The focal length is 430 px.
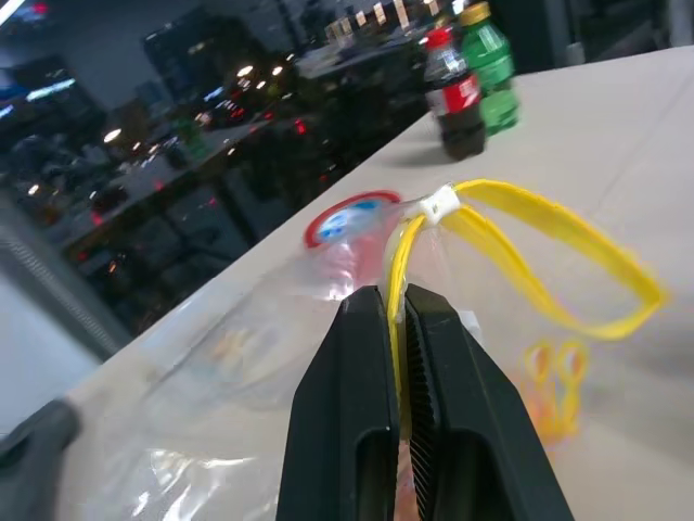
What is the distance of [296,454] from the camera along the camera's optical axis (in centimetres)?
6.0

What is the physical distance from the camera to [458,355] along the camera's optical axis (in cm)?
6.9

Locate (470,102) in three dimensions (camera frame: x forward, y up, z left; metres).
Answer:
(0.492, 0.186, -0.143)

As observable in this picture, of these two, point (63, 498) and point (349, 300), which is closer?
point (349, 300)

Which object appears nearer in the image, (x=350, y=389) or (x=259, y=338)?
(x=350, y=389)

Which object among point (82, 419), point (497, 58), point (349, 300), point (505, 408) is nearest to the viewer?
point (505, 408)

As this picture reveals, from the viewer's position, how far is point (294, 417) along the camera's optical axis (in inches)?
2.53

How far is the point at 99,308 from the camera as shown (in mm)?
650

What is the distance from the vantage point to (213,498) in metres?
0.27

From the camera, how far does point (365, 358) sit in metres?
0.07

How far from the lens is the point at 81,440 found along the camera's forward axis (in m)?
0.38

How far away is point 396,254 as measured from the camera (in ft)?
0.30

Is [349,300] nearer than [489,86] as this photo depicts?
Yes

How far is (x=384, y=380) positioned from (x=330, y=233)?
38.2cm

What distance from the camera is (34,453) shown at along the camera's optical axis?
1.072 ft

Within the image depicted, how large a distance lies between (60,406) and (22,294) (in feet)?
1.04

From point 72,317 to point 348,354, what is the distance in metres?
0.70

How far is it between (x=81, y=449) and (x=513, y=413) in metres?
0.42

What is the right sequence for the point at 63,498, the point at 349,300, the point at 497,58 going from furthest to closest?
the point at 497,58
the point at 63,498
the point at 349,300

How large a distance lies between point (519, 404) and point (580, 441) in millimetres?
177

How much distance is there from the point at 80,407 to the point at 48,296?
0.27 meters

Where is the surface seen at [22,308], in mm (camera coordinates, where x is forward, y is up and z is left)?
(603, -63, 459)

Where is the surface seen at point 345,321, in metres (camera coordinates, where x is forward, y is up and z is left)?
(0.076, -0.010, 0.000)
